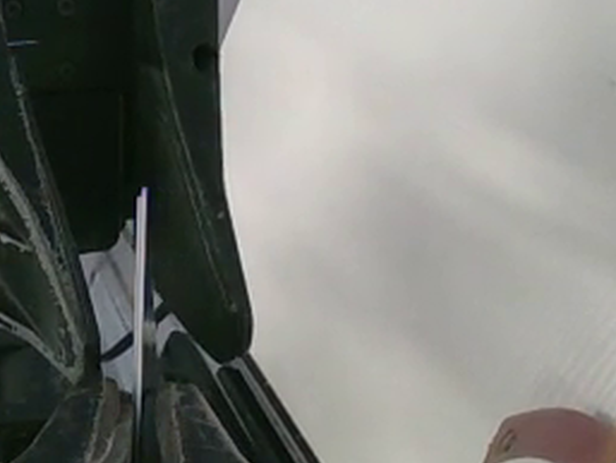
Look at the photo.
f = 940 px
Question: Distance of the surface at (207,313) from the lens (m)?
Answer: approx. 0.226 m

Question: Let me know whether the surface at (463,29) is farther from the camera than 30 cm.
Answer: yes

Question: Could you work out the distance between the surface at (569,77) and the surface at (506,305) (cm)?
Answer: approx. 9.1 cm

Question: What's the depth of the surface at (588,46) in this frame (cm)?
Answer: approx. 38.1 cm

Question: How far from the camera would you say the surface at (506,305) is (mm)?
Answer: approx. 381 mm

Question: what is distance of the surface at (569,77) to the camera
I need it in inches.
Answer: approx. 15.2 in

